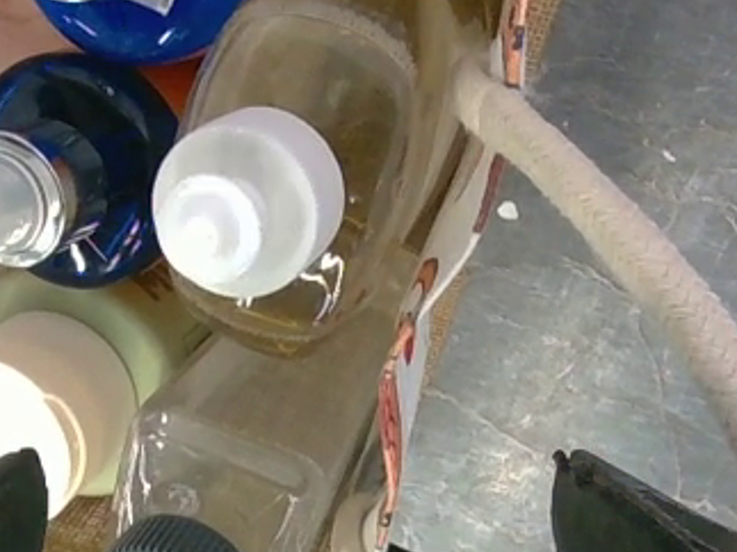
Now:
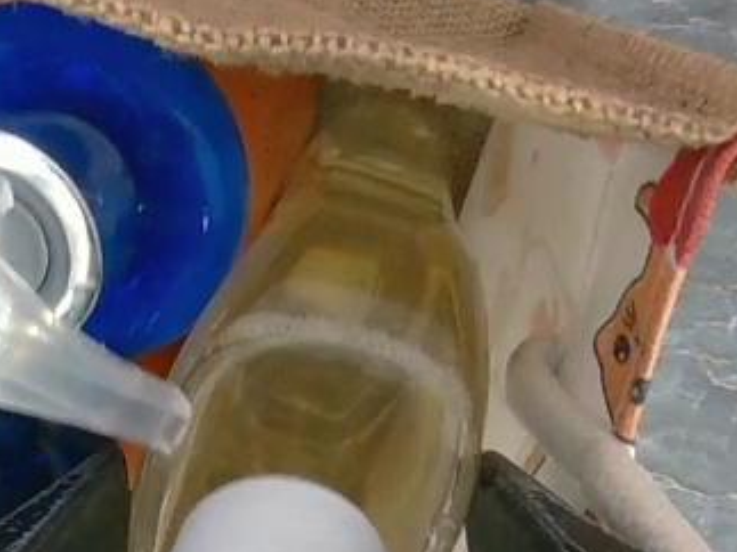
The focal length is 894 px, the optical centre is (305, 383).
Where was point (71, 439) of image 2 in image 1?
[113, 122]
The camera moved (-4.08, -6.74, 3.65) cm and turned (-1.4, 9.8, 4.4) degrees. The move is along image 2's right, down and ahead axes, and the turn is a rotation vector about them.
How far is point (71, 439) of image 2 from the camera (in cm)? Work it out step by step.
In image 1: (113, 122)
Lens distortion: small
Corrected for the turn = (113, 122) rotated by (1.4, -9.8, -4.4) degrees = (-79, 105)
Parallax in y = 105 - 439 = -334 px
Pixels from centre = 105 - 383 = -278 px
Depth = (focal length · move down - pixels from centre · move ahead) / parallax = (894 · (-6.74) - (-278) · 3.65) / (-334) = (-6025.56 - (-1014.7)) / (-334) = -5010.86 / (-334) = 15.0 cm
